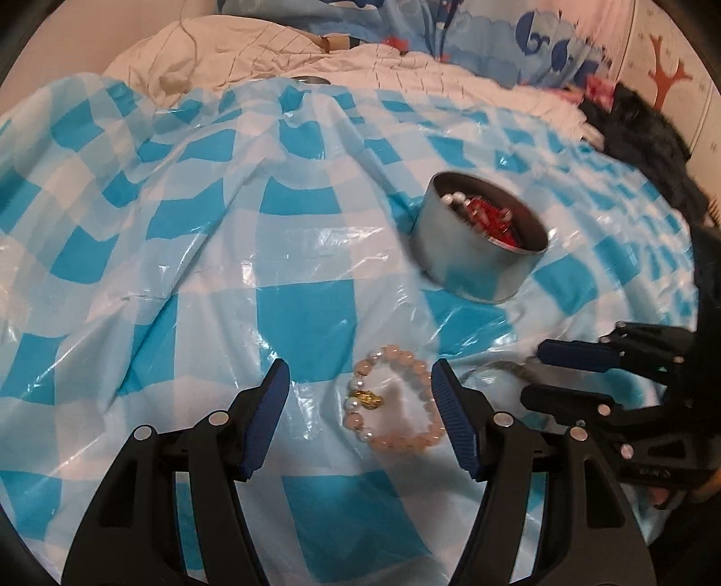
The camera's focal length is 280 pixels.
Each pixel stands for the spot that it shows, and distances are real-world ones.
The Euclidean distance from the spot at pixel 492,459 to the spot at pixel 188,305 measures 164 mm.
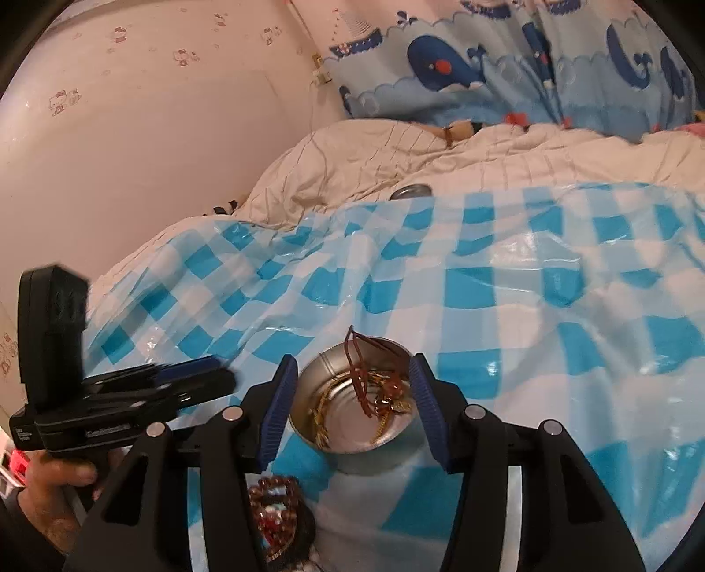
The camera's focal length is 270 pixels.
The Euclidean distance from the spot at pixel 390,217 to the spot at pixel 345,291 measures 205 mm.
